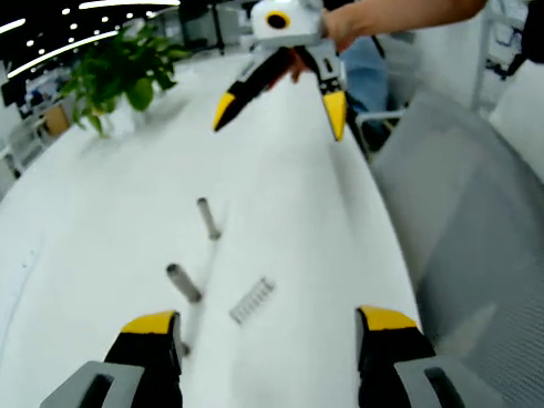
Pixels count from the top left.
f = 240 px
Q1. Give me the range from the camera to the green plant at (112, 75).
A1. 411 millimetres.

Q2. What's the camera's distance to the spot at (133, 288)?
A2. 223 millimetres.

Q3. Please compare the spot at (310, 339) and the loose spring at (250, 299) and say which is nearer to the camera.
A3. The spot at (310, 339).

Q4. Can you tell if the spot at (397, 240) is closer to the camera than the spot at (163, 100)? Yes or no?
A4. Yes.

